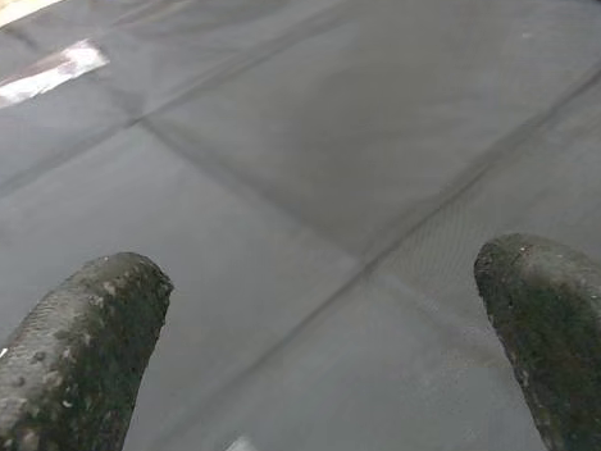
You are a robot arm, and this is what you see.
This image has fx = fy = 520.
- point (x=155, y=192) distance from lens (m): 0.255
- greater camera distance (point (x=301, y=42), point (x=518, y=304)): point (x=301, y=42)
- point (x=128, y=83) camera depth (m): 0.357
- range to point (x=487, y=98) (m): 0.254
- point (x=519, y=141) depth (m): 0.227
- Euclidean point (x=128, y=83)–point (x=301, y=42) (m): 0.123
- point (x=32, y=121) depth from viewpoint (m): 0.346
